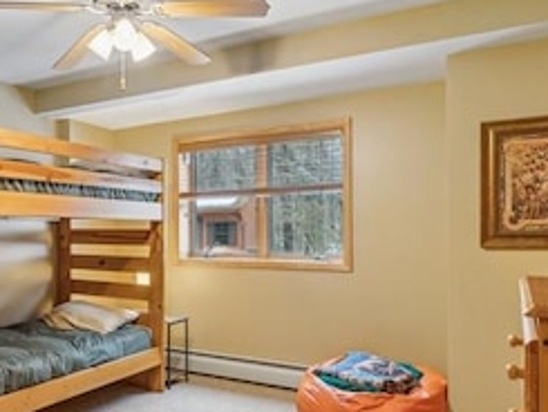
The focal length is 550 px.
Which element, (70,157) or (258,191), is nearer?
(70,157)

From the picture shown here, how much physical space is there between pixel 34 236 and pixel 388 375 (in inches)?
108

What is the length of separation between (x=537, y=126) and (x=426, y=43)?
2.38 ft

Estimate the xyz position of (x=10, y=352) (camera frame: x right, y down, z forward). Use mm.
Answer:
(-1563, 874, 2944)

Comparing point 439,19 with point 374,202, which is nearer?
point 439,19

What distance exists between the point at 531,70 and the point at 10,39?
289cm

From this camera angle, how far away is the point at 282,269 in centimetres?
449

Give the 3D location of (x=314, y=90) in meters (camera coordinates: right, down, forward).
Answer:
(0.21, -0.82, 4.20)

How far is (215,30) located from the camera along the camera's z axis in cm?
327

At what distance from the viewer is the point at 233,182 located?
15.7ft

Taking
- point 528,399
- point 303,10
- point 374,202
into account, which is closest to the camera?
point 528,399

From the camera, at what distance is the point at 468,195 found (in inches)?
136

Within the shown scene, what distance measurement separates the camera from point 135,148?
4.97 m

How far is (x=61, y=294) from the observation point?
4.35 metres

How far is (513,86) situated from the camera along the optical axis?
3.40 metres

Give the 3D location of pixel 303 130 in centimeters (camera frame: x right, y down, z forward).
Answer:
(15, -57, 444)

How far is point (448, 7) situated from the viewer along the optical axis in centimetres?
318

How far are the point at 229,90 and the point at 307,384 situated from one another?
2.01 meters

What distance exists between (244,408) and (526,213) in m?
2.06

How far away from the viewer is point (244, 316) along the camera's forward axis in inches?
180

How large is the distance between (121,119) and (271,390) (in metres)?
2.57

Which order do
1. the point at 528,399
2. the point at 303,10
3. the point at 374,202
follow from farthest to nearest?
the point at 374,202
the point at 303,10
the point at 528,399

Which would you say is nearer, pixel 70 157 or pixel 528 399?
pixel 528 399
